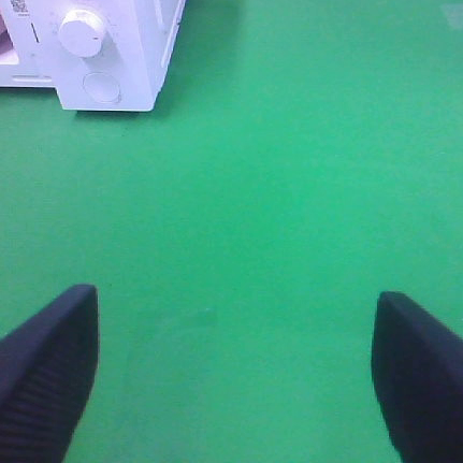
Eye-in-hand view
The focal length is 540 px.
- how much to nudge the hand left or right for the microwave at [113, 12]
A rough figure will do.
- Estimate: 4 inches left.
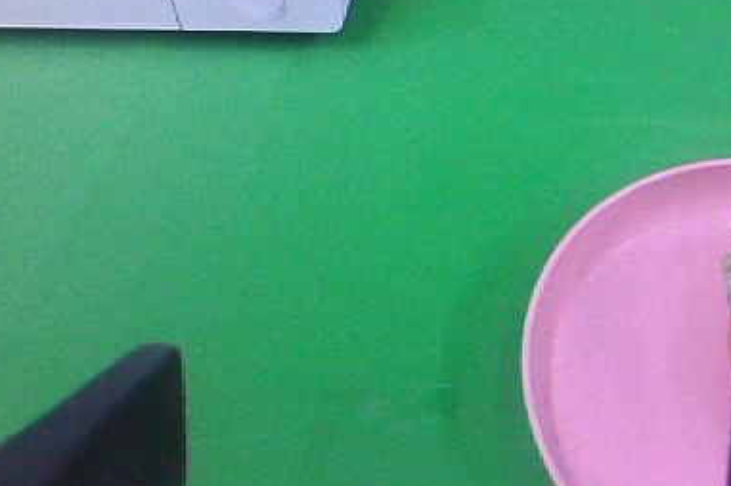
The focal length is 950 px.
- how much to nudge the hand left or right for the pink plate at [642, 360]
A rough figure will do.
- Estimate: 3 inches right.
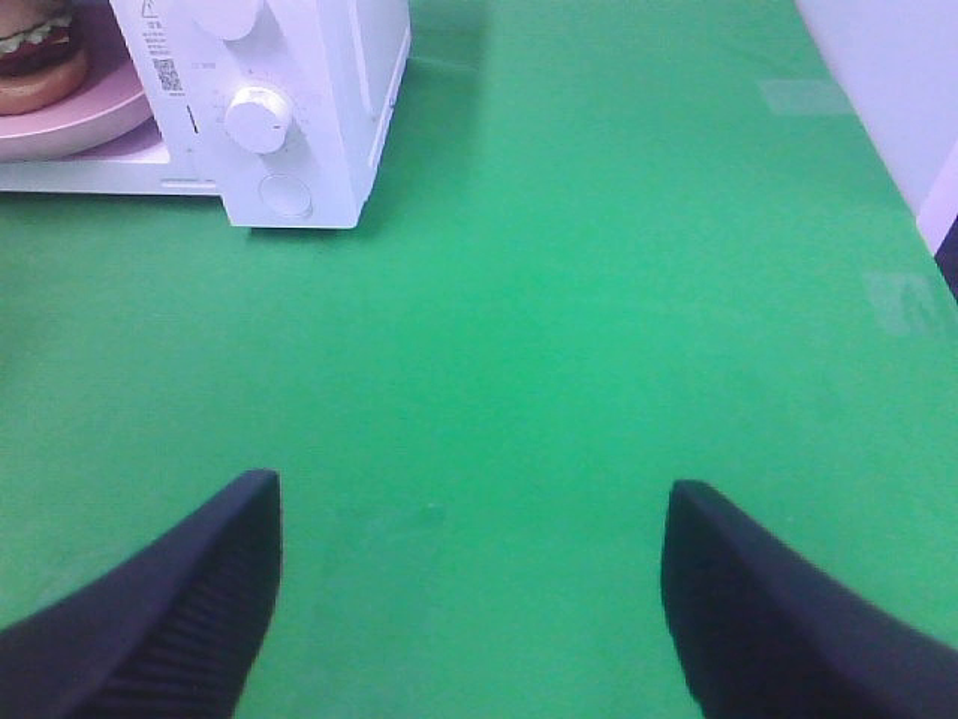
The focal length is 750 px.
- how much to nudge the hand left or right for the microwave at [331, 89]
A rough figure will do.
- Estimate: 3 inches left.
